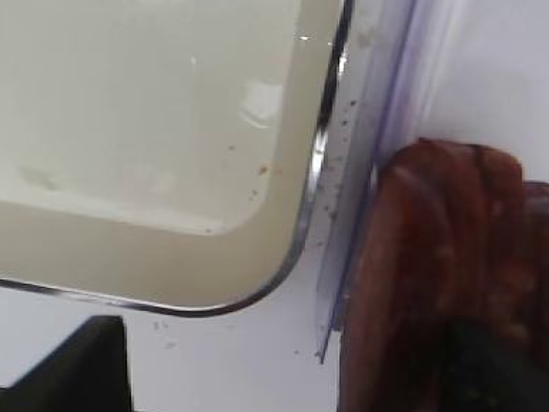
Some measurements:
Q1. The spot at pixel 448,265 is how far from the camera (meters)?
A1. 0.121 meters

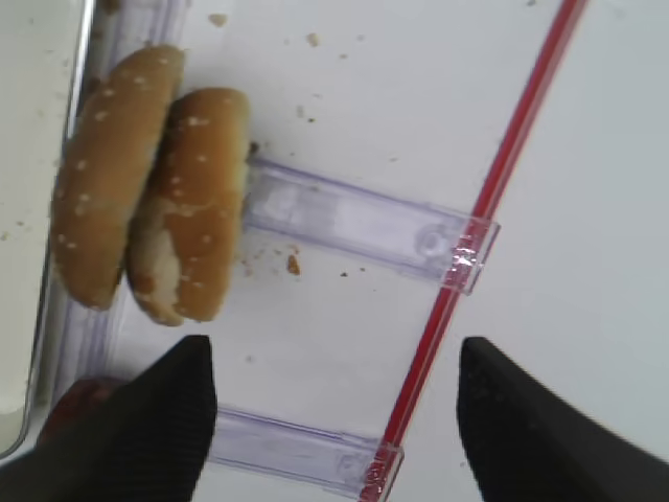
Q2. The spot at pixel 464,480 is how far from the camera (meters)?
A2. 0.296 meters

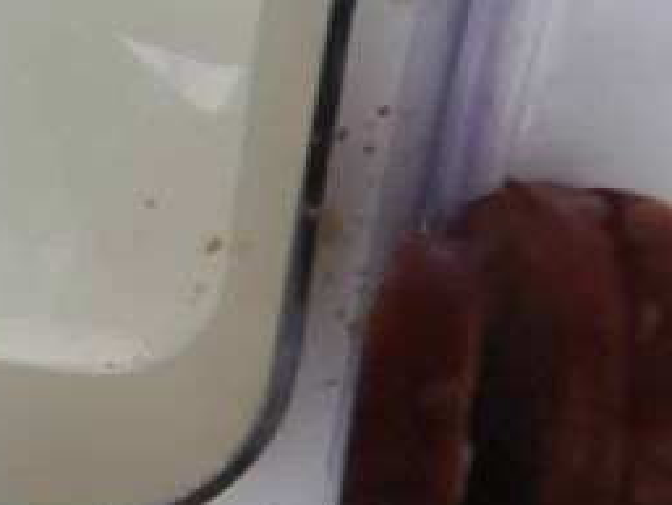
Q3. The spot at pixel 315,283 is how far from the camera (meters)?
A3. 0.180 meters

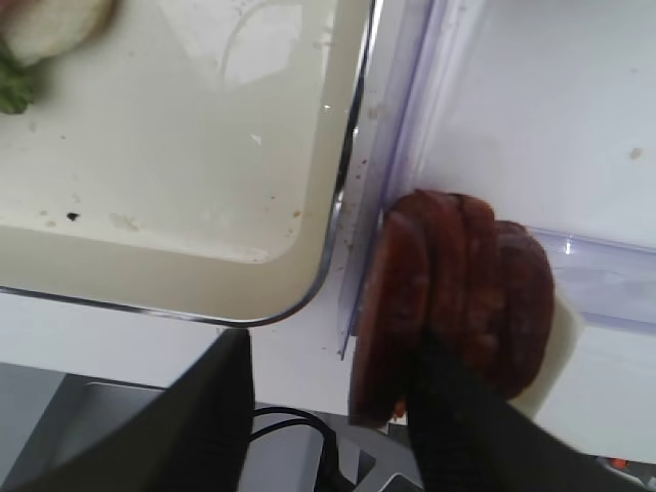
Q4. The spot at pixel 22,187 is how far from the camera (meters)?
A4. 0.173 meters

